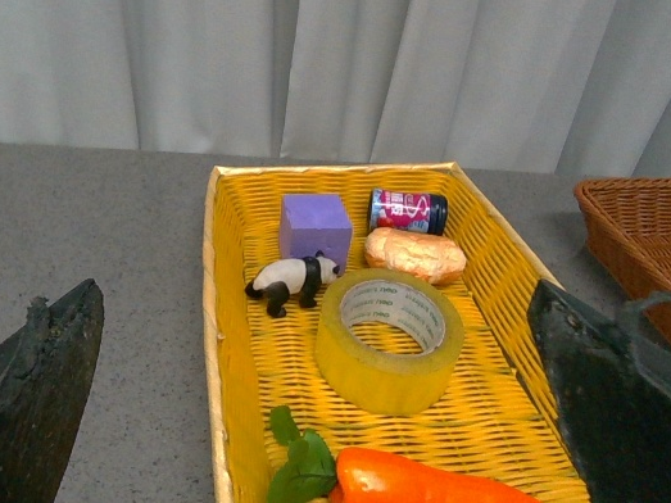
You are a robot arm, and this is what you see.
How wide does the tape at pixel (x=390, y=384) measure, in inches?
4 in
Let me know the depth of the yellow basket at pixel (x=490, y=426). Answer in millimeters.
385 mm
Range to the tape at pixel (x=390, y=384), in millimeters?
368 mm
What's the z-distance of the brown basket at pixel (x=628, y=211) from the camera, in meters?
0.59 m
